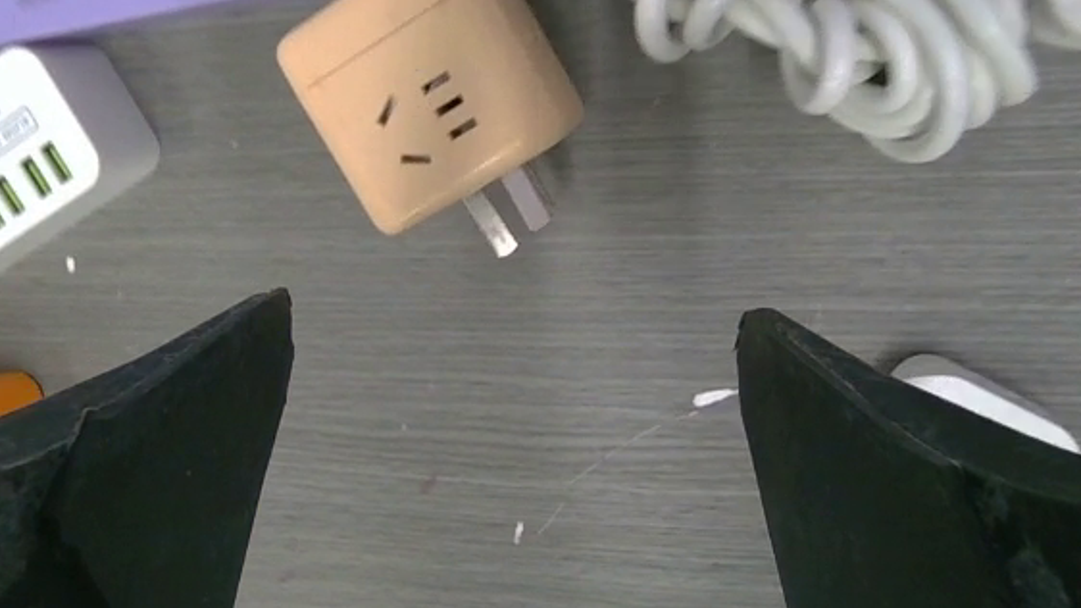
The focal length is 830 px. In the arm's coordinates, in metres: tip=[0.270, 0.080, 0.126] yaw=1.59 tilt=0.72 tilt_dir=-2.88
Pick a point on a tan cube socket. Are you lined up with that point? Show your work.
Tan cube socket: at (424, 68)
Where the gripper would land if it went straight down: (591, 215)
Offset right in the image ≈ -0.034 m
Offset up in the image ≈ 0.044 m
Image right, in the arm's axes = (cos(yaw), sin(yaw)) = (cos(1.59), sin(1.59)) = (-0.019, 1.000)
Image up, in the arm's axes = (-sin(yaw), cos(yaw)) = (-1.000, -0.019)
Move = offset right × image right + offset up × image up = -0.034 × (-0.019, 1.000) + 0.044 × (-1.000, -0.019) = (-0.043, -0.035) m
New position = tip + move = (0.270, 0.080) + (-0.043, -0.035) = (0.227, 0.045) m
Length of the move = √((-0.043)² + (-0.035)²) = 0.055 m
Lined up (within 0.02 m)? 0.055 ≥ 0.02, so no
